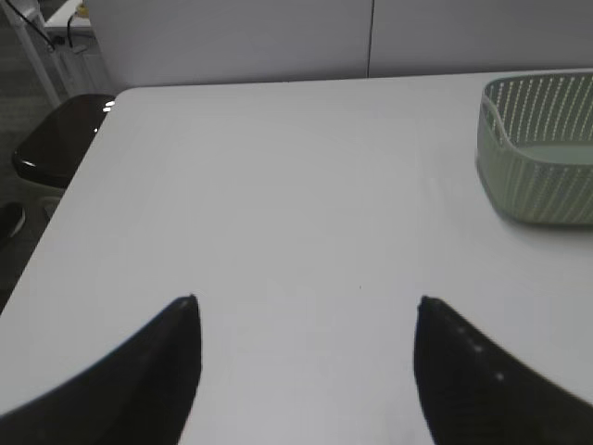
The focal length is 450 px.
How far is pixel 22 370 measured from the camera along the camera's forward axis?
1.217ft

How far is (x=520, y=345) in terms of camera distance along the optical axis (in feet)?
1.246

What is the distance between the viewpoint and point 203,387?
1.181 feet

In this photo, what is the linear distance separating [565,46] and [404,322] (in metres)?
0.543

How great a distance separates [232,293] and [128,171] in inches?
8.96

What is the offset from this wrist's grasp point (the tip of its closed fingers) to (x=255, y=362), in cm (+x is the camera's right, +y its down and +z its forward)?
(-3.8, 9.3, 25.5)

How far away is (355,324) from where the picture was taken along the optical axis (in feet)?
1.307

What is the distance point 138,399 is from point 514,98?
1.783ft

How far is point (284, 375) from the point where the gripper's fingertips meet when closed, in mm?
266

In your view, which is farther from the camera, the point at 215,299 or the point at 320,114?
the point at 320,114

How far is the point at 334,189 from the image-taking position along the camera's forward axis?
1.719 feet

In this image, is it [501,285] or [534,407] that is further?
[501,285]

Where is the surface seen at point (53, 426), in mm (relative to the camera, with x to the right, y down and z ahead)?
(-35, 31, 65)

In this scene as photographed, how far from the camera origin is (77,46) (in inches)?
51.16

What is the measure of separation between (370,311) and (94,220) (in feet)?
1.004

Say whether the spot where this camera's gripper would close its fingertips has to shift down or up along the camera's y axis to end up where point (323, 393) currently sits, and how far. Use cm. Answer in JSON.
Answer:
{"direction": "down", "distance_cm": 11.1}

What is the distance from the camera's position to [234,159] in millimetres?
564

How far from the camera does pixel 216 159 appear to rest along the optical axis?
1.851ft

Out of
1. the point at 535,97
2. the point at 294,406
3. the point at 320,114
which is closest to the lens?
the point at 294,406

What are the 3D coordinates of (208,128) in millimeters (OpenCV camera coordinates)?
(-123, -109, 611)

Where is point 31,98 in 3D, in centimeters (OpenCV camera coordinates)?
(-117.8, -48.9, 202.2)

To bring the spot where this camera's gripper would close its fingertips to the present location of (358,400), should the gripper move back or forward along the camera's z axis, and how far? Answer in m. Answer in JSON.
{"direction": "forward", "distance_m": 0.231}

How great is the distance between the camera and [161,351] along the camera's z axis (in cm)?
9.1

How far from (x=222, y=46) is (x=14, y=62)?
6.925 feet

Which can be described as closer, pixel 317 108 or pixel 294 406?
pixel 294 406

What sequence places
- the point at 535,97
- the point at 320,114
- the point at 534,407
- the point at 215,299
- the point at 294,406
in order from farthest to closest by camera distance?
the point at 320,114, the point at 535,97, the point at 215,299, the point at 294,406, the point at 534,407

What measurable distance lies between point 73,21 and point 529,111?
1201 millimetres
